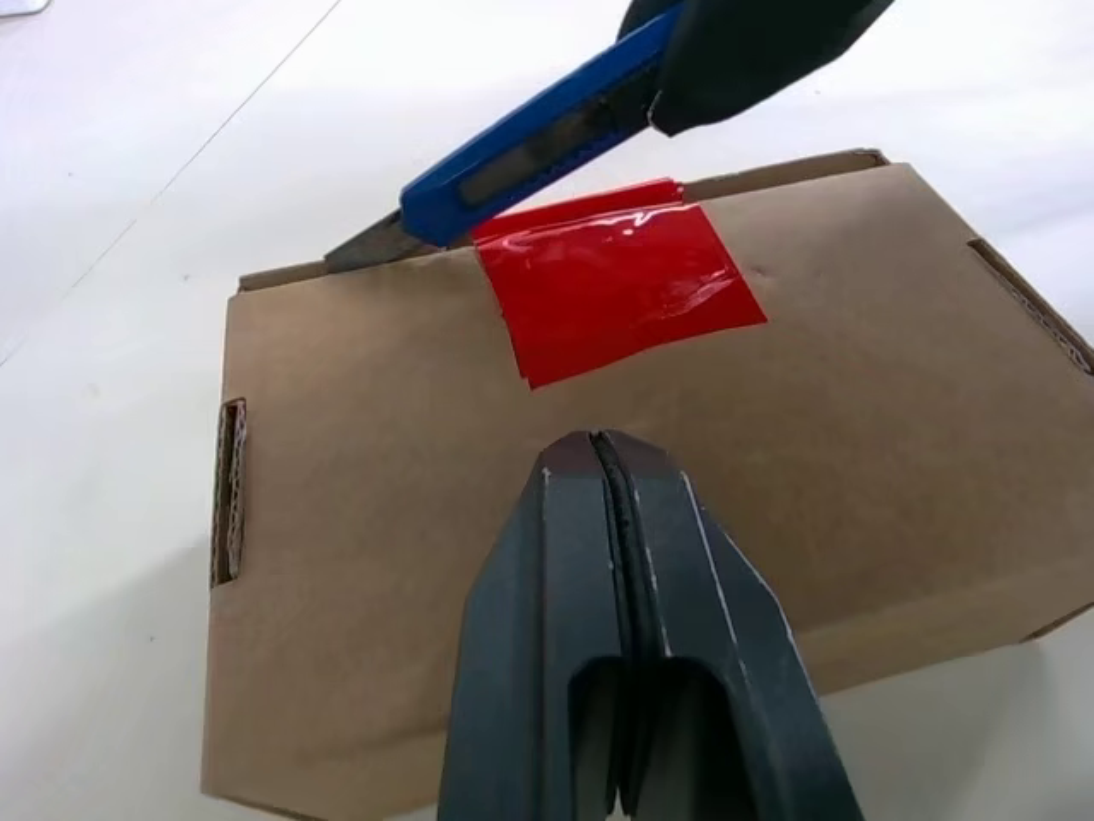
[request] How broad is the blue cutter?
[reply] Approximately 1.6 cm.
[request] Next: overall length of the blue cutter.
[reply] 7.7 cm.
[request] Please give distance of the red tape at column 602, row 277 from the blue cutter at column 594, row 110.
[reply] approx 3.3 cm
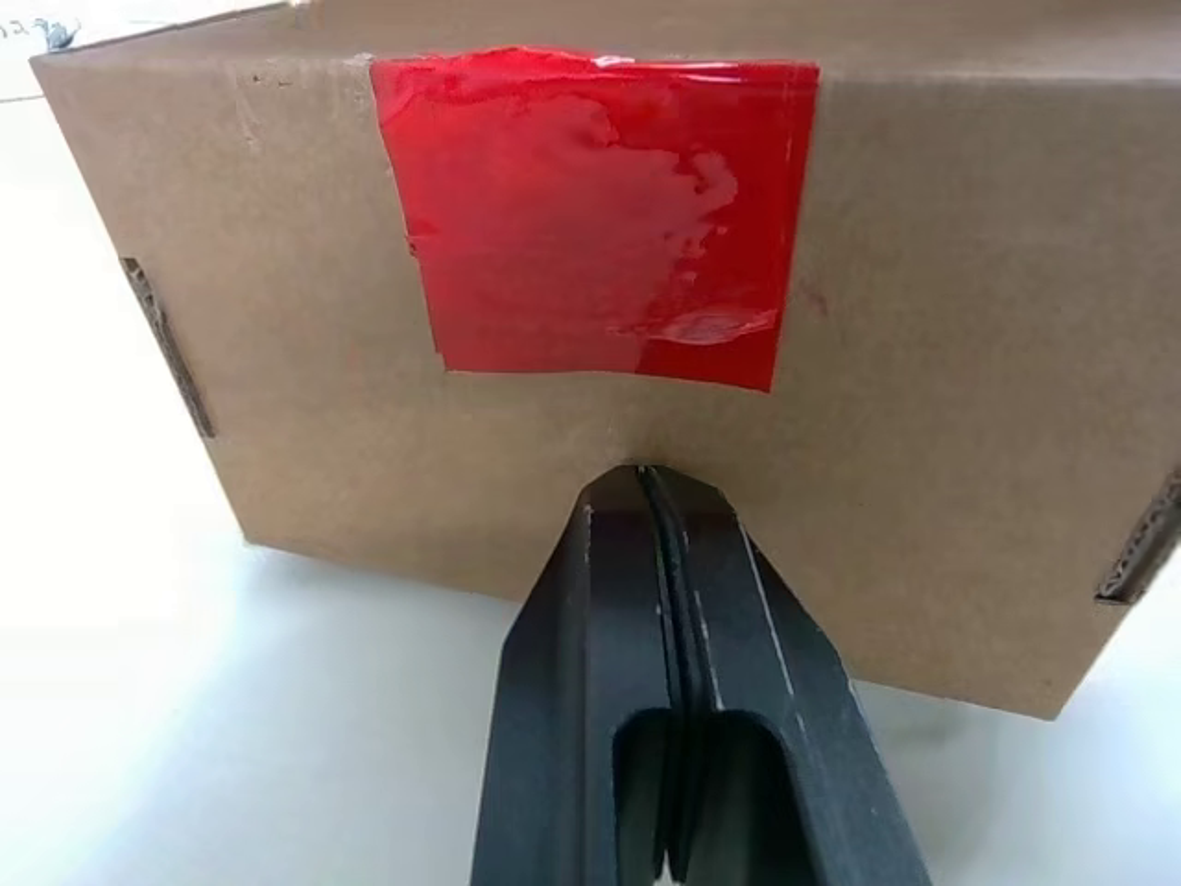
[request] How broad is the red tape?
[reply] Approximately 4.1 cm.
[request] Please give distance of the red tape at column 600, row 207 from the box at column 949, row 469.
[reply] approx 4.9 cm
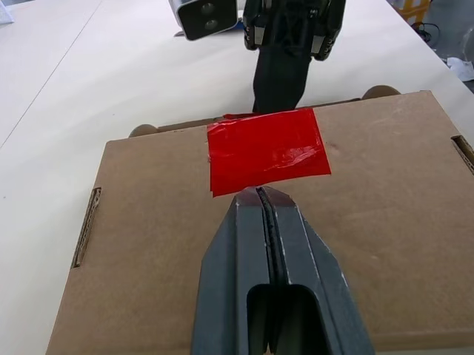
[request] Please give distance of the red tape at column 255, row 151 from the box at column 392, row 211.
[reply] approx 5.6 cm
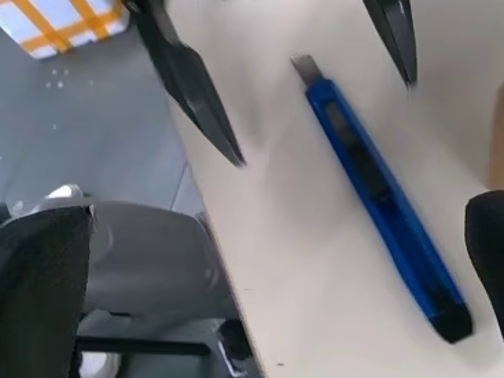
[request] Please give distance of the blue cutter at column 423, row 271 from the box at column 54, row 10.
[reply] approx 131.3 cm
